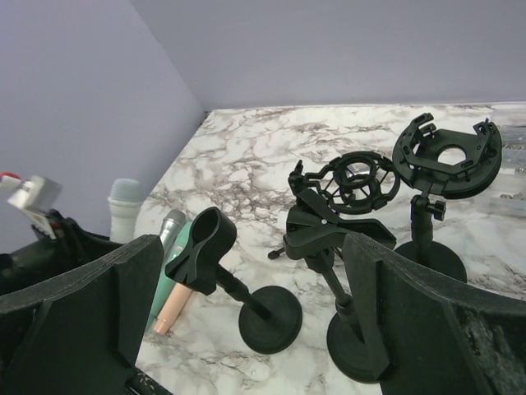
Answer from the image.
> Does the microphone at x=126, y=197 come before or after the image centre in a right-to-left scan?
after
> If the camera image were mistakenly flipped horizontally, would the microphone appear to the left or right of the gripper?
right
